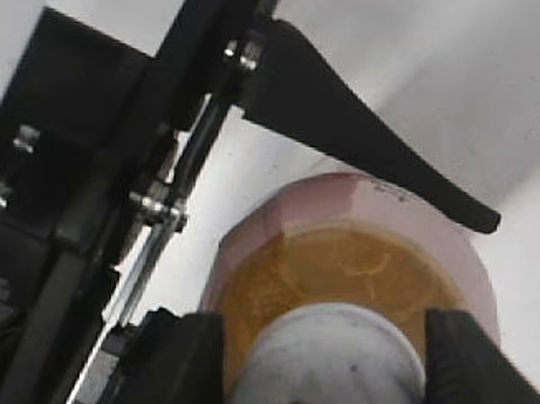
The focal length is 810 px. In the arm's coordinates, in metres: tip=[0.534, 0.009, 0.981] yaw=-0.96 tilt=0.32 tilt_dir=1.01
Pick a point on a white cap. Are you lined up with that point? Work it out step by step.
White cap: pixel (325, 401)
Spot straight below the gripper: (327, 375)
Error right in the picture ≈ 0.001 m
Error up in the picture ≈ 0.002 m
Picture right, in the arm's axes = (cos(yaw), sin(yaw)) = (cos(-0.96), sin(-0.96)) = (0.574, -0.819)
Picture up, in the arm's axes = (-sin(yaw), cos(yaw)) = (0.819, 0.574)
Move = error right × picture right + error up × picture up = 0.001 × (0.574, -0.819) + 0.002 × (0.819, 0.574) = (0.002, 0.000) m
New position = tip + move = (0.534, 0.009) + (0.002, 0.000) = (0.536, 0.009) m
Distance to move = √(0.002² + 0.000²) = 0.002 m
Lined up (within 0.02 m)? 0.002 < 0.02, so yes
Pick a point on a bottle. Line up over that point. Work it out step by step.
Bottle: pixel (325, 280)
Spot straight below the gripper: (327, 375)
Error right in the picture ≈ -0.002 m
Error up in the picture ≈ 0.009 m
Picture right, in the arm's axes = (cos(yaw), sin(yaw)) = (cos(-0.96), sin(-0.96)) = (0.574, -0.819)
Picture up, in the arm's axes = (-sin(yaw), cos(yaw)) = (0.819, 0.574)
Move = error right × picture right + error up × picture up = -0.002 × (0.574, -0.819) + 0.009 × (0.819, 0.574) = (0.006, 0.007) m
New position = tip + move = (0.534, 0.009) + (0.006, 0.007) = (0.540, 0.016) m
Distance to move = √(0.006² + 0.007²) = 0.009 m
Lined up already (within 0.02 m)? 0.009 < 0.02, so yes
